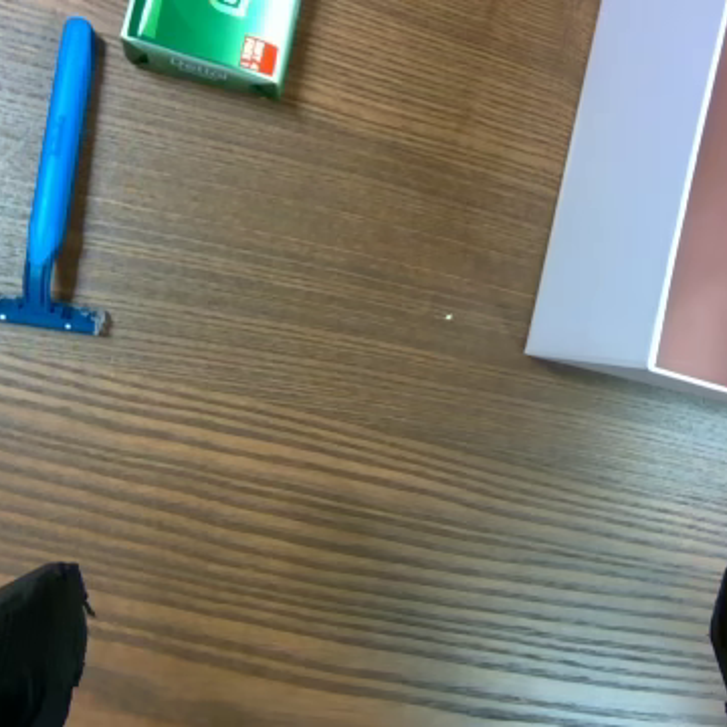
- fingertip approach distance the blue razor at column 35, row 312: 15.2 cm
- the blue razor at column 35, row 312 left-right offset from the fingertips: left by 13.4 cm
